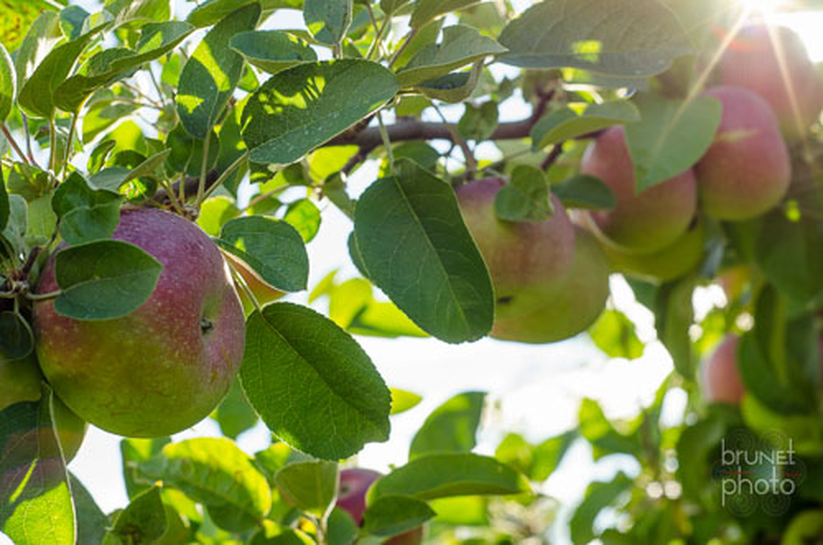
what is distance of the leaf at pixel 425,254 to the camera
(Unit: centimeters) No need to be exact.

59 cm

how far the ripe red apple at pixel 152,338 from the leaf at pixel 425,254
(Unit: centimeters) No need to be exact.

12 cm

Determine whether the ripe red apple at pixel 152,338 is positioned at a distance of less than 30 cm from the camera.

no

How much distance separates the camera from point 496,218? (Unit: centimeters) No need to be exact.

72 cm

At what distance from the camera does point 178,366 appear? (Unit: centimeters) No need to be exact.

52 cm

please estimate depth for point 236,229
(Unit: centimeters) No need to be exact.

56 cm

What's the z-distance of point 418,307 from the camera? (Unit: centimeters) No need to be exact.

57 cm

